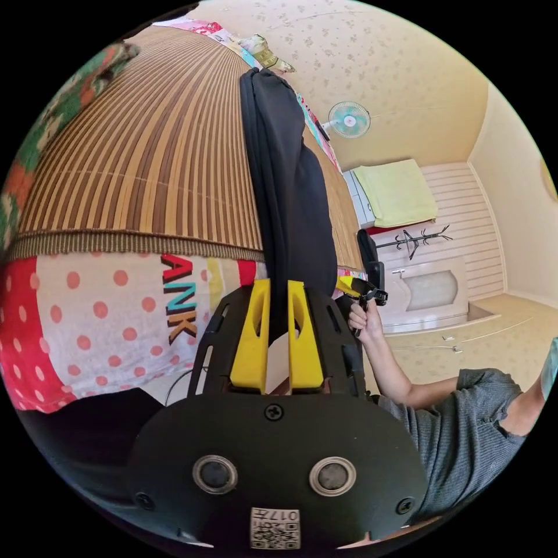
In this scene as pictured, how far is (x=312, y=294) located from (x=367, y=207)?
1.87 metres

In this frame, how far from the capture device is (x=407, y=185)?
4.302ft

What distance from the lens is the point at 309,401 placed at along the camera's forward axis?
0.05 m

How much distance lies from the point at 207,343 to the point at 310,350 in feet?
0.17

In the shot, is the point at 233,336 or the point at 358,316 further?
the point at 358,316

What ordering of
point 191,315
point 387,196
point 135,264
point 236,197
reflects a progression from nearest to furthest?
point 135,264
point 191,315
point 236,197
point 387,196

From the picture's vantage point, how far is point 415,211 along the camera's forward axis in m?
1.33

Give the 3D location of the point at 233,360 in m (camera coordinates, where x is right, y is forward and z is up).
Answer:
(-0.022, 0.068, -0.033)

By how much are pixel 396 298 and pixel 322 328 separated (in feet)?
7.37

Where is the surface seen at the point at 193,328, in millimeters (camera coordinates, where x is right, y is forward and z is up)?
(-56, 92, -26)

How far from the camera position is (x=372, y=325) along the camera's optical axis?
0.36 meters

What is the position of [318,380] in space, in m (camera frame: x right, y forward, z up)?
(0.015, 0.062, -0.040)

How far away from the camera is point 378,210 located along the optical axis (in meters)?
1.47

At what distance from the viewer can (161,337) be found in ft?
0.24

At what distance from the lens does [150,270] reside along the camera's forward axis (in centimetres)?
6.8

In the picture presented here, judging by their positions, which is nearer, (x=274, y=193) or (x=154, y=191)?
(x=154, y=191)

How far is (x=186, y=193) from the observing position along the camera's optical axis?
3.39 inches

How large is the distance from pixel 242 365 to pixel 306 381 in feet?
0.09

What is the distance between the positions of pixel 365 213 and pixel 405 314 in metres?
1.34

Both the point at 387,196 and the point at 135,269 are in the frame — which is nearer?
the point at 135,269

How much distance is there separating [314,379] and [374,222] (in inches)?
75.02

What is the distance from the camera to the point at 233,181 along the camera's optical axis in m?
0.13

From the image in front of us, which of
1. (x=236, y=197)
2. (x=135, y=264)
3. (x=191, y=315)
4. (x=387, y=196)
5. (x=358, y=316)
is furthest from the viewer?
(x=387, y=196)
